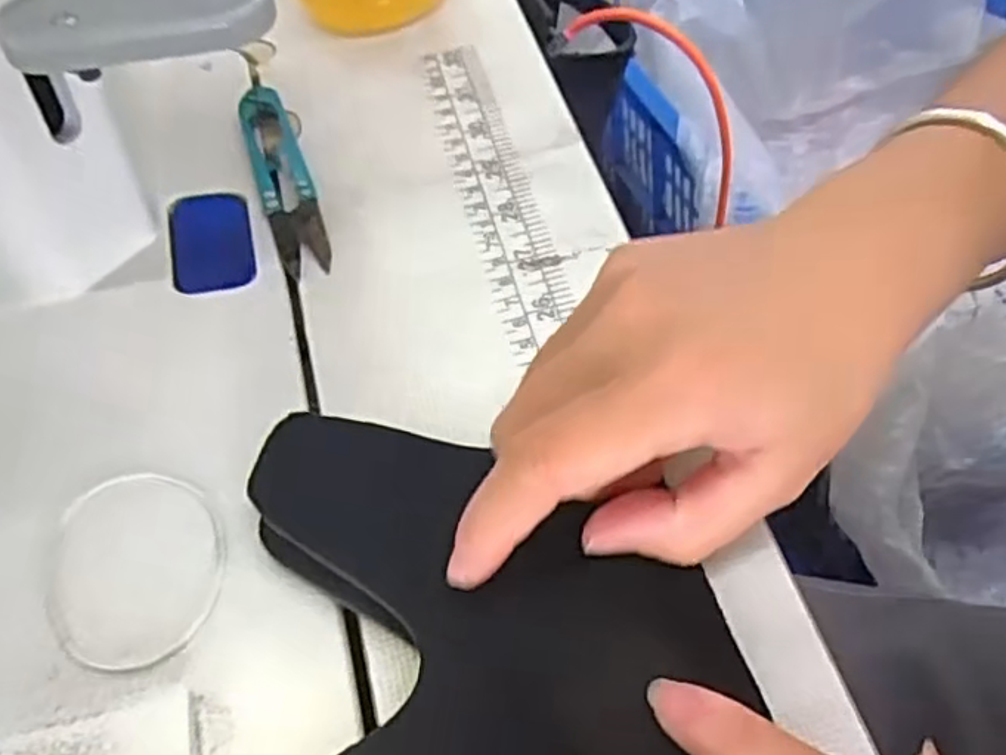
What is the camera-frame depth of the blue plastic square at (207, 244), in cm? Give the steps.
Opposite edges: (214, 193), (214, 292)
Actual span parallel to the image plane ≈ 3.7 cm
Apparent span = 292 - 193 = 99 px
Focal length ≈ 880 px
Depth = focal length · actual span / apparent span = 880 · 3.7 / 99 = 32.9 cm
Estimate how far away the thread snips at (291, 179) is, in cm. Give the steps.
Opposite edges: (258, 79), (321, 268)
Actual span parallel to the image plane ≈ 7.6 cm
Apparent span = √((321 - 258)² + (268 - 79)²) = 199 px
Depth = focal length · actual span / apparent span = 880 · 7.6 / 199 = 33.6 cm
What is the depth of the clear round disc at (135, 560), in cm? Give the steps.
Opposite edges: (133, 473), (133, 673)
Actual span parallel to the image plane ≈ 5.5 cm
Apparent span = 673 - 473 = 200 px
Depth = focal length · actual span / apparent span = 880 · 5.5 / 200 = 24.2 cm
